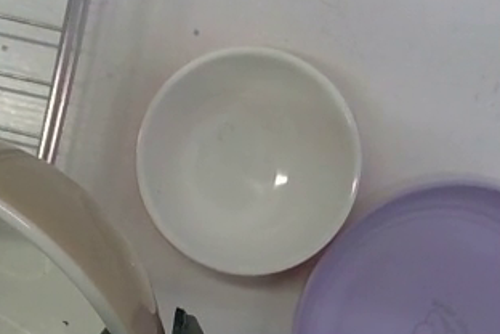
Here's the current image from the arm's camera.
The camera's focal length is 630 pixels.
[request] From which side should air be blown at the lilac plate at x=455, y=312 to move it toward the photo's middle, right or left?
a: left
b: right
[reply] b
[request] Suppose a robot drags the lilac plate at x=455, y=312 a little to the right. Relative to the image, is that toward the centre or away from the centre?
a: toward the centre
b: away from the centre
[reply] b
